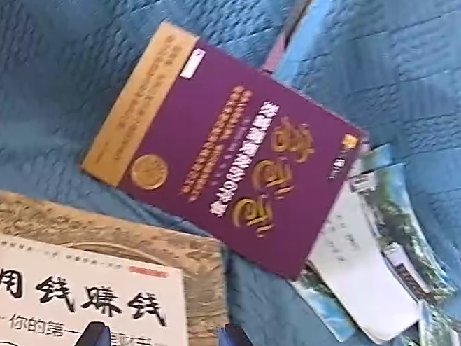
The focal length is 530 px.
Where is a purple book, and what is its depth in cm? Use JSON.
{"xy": [229, 159], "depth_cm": 45.8}
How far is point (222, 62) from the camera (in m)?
0.457
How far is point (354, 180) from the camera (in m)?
0.555
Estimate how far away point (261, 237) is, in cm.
46.0
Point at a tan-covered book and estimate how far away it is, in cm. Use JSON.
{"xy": [206, 279], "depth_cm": 41.4}
